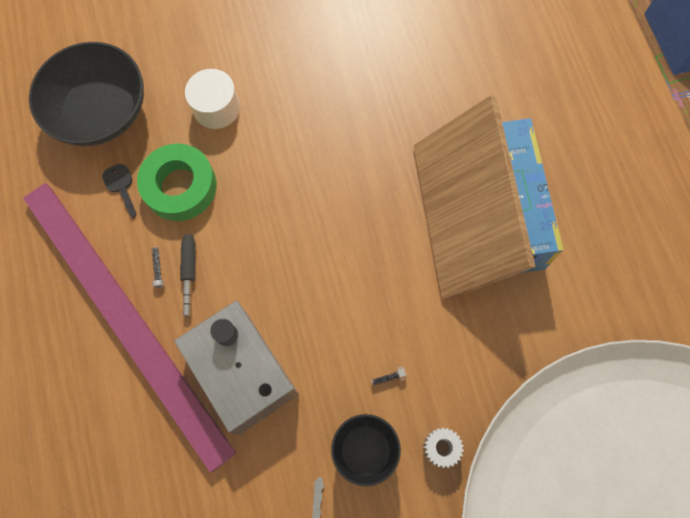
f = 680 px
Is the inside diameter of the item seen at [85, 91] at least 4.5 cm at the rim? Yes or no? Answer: Yes.
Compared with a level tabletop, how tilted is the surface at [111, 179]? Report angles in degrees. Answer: 0
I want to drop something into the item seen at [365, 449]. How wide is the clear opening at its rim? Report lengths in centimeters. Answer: 4.5
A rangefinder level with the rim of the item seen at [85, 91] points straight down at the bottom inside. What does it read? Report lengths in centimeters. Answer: 2.6
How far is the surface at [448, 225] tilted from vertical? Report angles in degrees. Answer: 39
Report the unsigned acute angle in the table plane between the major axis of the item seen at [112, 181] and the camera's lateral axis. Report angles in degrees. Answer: 64
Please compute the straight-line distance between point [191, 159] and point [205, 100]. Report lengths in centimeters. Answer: 5.2
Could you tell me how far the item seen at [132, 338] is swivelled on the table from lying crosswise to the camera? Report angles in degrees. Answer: 52
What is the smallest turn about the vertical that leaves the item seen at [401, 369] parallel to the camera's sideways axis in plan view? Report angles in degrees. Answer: 17
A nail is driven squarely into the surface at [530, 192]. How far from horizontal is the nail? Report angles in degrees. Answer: 90
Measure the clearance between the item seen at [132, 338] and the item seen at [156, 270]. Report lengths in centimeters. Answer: 2.1
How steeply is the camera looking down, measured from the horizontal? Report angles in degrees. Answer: 73
